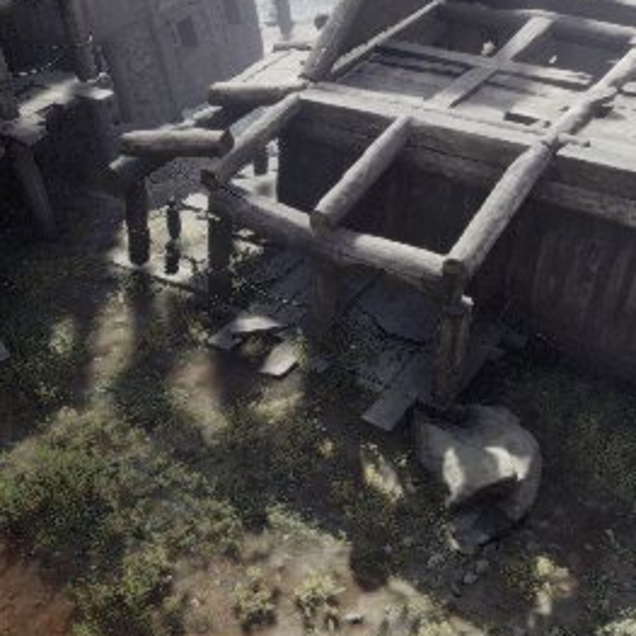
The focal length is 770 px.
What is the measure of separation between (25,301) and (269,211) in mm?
5561

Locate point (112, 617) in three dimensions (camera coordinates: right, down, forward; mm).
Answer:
(-2605, 3805, 9556)

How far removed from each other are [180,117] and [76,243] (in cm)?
844

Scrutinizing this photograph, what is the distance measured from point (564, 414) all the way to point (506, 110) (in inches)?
195

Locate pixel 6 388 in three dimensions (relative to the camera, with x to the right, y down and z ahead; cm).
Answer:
(-535, 123, 1311)

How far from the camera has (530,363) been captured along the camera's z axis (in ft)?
41.9

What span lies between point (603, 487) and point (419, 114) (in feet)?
20.5

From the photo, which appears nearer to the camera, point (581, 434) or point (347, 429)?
point (581, 434)

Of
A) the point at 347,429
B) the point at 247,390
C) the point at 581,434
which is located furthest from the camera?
the point at 247,390

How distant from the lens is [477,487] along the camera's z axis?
1013 centimetres

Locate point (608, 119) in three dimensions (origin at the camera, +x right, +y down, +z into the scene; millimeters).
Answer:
(4384, -2971, 11959)

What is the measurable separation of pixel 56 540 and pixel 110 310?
4916 millimetres

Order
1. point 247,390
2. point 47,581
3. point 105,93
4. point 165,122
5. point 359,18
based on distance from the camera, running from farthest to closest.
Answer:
point 165,122 > point 105,93 > point 359,18 > point 247,390 > point 47,581

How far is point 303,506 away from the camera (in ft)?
35.8

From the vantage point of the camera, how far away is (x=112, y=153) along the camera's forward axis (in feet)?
57.2

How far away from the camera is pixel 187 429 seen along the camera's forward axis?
1220cm

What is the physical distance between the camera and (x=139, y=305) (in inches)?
568

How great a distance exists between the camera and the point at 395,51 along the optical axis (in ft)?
48.1

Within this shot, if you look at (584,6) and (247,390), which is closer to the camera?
(247,390)

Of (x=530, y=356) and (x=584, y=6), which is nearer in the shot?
(x=530, y=356)

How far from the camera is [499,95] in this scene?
13184 millimetres

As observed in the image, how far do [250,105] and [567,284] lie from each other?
6.73m

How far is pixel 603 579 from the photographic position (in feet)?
31.8
